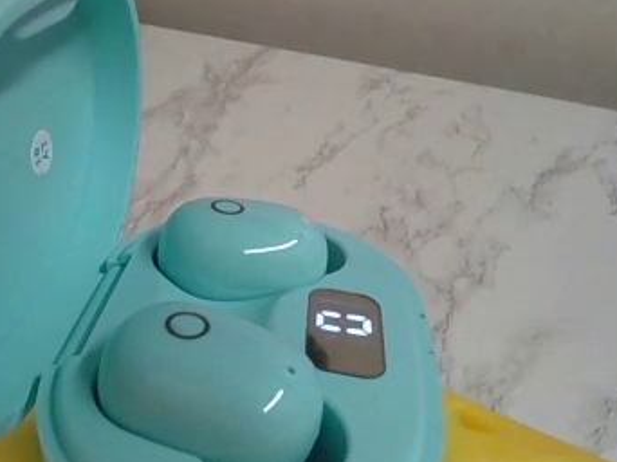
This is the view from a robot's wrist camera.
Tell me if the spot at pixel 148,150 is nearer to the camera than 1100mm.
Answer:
Yep.
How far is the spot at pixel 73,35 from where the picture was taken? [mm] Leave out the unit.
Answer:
82
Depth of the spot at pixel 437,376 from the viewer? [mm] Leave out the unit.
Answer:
75
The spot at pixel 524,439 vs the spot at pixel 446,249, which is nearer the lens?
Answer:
spot at pixel 524,439
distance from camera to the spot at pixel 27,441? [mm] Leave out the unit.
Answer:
67
